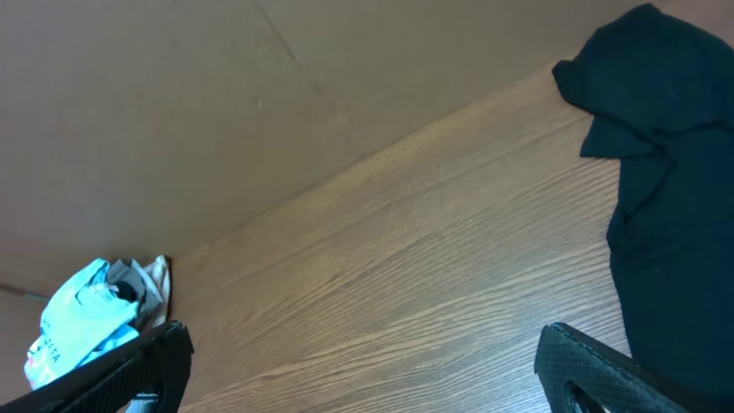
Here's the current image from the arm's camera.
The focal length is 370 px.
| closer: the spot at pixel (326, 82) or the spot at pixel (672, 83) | spot at pixel (672, 83) |
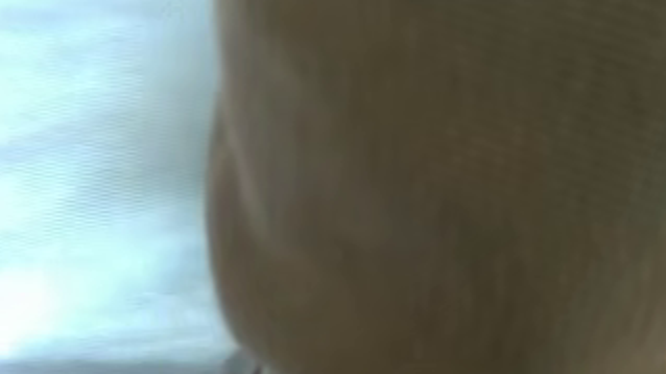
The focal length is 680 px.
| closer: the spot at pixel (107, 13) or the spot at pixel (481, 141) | spot at pixel (481, 141) |
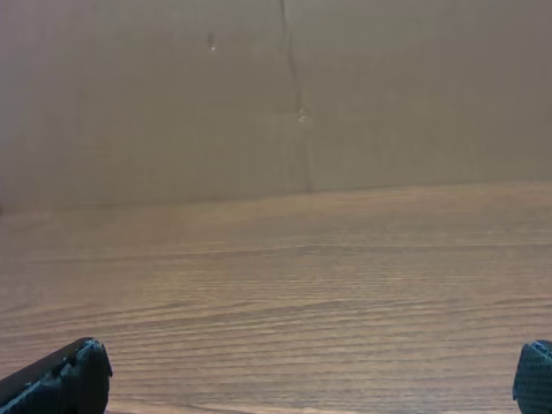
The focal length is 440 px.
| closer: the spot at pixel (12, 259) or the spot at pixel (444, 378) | spot at pixel (444, 378) |
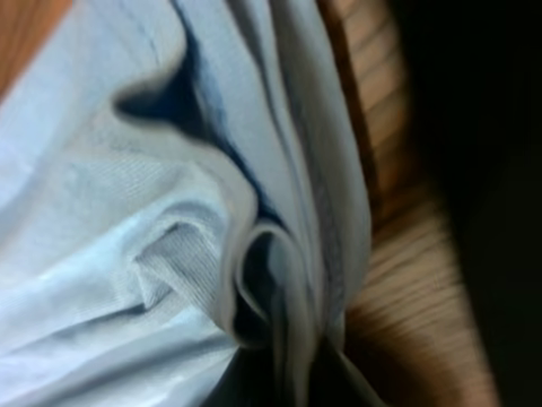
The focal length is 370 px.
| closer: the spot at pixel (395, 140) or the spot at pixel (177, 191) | spot at pixel (395, 140) |
